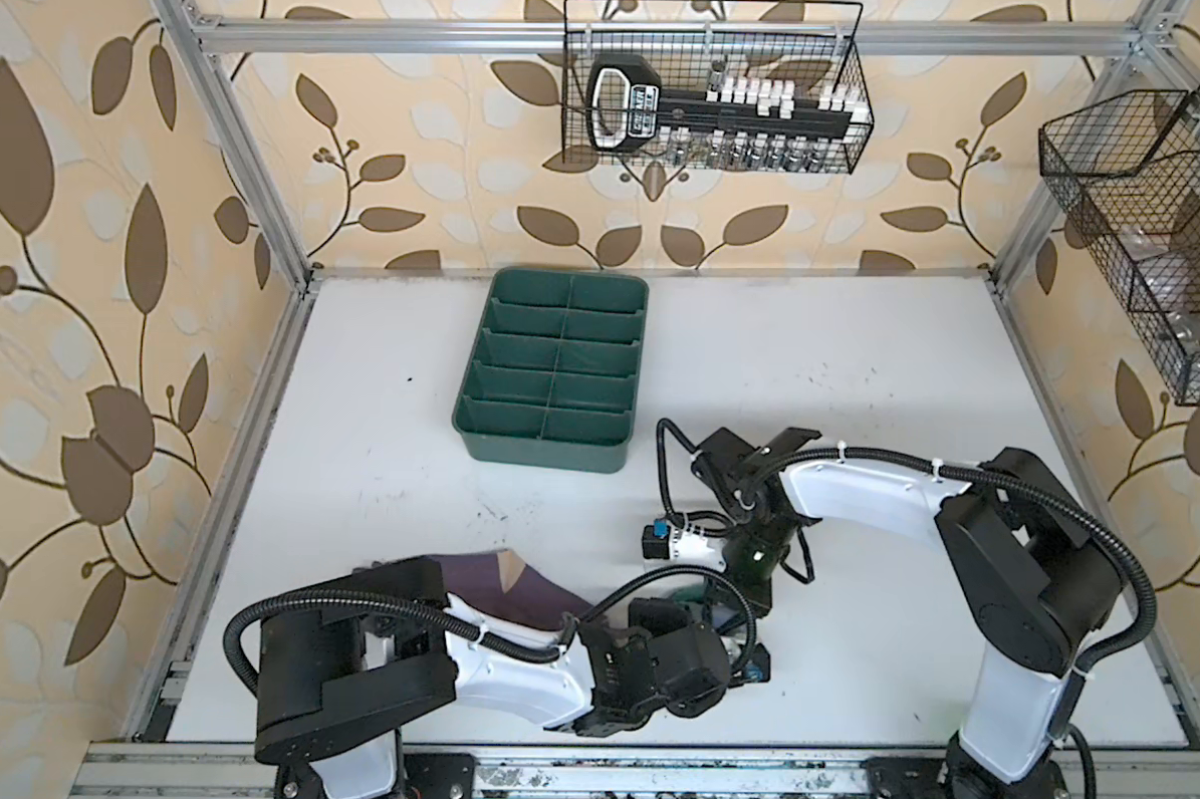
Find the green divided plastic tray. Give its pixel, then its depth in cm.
(546, 384), 100.6 cm
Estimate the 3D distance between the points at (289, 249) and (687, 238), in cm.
65.0
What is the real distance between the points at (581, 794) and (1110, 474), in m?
0.799
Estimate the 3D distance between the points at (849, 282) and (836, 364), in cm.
19.3
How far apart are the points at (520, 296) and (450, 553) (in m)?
0.392
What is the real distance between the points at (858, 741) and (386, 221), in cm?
96.4
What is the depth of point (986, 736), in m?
0.622
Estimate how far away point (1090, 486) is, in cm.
103.0
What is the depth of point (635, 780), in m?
0.764
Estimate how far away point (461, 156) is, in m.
1.085
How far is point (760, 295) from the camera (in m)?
1.213
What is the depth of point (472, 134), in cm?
105.9
